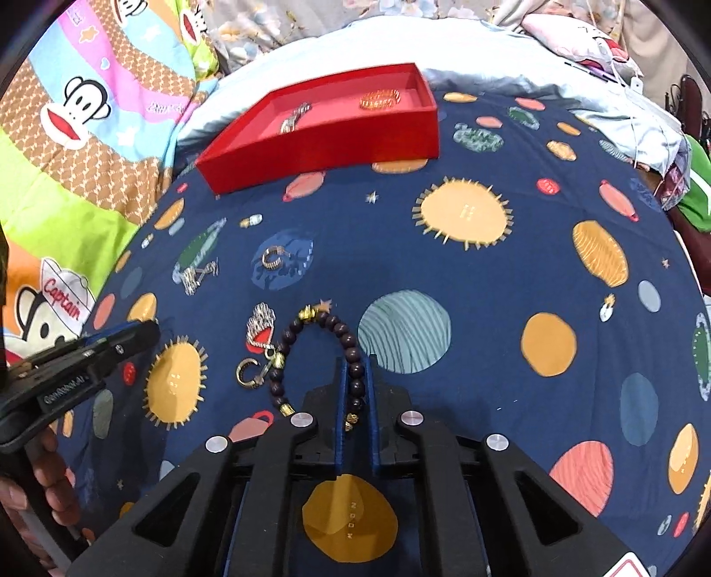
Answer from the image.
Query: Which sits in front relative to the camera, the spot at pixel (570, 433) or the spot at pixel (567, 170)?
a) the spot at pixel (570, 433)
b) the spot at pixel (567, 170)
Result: a
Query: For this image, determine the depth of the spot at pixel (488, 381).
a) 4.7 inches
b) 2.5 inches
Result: a
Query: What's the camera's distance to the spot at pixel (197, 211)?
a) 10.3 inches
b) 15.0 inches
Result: a
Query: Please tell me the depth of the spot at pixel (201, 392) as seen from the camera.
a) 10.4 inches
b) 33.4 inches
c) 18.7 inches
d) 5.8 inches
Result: d
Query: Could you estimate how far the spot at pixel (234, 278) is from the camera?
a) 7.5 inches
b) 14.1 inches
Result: a
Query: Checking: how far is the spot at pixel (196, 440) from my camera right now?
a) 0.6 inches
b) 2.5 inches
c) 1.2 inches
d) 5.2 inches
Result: d
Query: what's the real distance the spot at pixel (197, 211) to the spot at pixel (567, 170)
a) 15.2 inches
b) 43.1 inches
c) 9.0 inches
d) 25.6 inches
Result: a
